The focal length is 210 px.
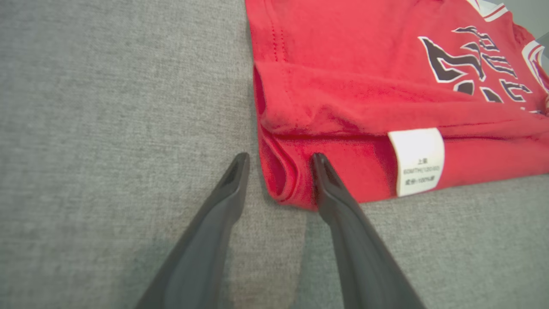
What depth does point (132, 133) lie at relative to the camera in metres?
0.084

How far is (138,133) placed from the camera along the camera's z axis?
3.33 inches

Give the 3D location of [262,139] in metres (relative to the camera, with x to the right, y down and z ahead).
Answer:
(-0.006, -0.003, 0.097)

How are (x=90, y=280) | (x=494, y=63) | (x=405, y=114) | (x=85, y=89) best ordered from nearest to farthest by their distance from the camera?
(x=90, y=280) → (x=85, y=89) → (x=405, y=114) → (x=494, y=63)

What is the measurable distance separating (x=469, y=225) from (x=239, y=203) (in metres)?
0.132

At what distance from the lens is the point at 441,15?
21.2 centimetres

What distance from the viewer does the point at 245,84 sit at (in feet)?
0.356

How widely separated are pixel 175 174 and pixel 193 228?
2.7 cm

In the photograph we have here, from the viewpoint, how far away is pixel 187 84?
10.0 cm

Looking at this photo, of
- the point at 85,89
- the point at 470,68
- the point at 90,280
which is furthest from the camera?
the point at 470,68

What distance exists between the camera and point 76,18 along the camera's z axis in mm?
98

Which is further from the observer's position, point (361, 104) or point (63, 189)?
point (361, 104)

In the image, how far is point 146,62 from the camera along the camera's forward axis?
0.323 feet

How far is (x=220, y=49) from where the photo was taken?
11.3 centimetres

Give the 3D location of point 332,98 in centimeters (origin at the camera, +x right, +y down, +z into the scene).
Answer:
(2.9, -2.3, 10.5)

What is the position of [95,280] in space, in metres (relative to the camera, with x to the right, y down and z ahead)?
(-0.059, 0.045, 0.064)

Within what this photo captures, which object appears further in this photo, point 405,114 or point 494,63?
point 494,63

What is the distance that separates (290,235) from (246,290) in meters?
0.026

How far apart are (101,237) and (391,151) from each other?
0.434 feet

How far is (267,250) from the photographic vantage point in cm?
8.2

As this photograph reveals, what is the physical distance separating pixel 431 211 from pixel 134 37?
179 mm

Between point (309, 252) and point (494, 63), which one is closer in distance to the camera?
point (309, 252)

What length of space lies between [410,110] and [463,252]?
0.268 feet
